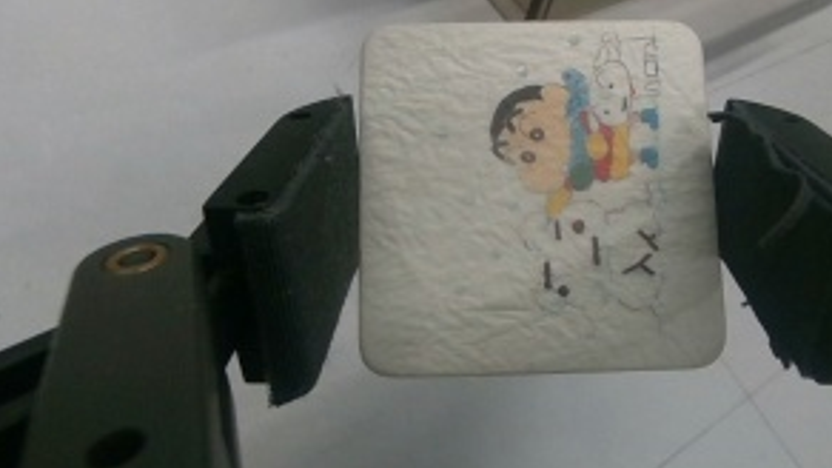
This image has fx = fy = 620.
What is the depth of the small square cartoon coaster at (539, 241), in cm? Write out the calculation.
True size ≈ 5.9 cm
Opposite edges: (364, 201), (711, 193)
Apparent size = √((711 − 364)² + (201 − 193)²) = 347 px
Distance from the camera = focal length × true size / apparent size = 620 × 5.9 / 347 = 10.5 cm
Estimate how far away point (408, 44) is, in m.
0.11
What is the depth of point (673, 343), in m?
0.10
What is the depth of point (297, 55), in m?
0.20
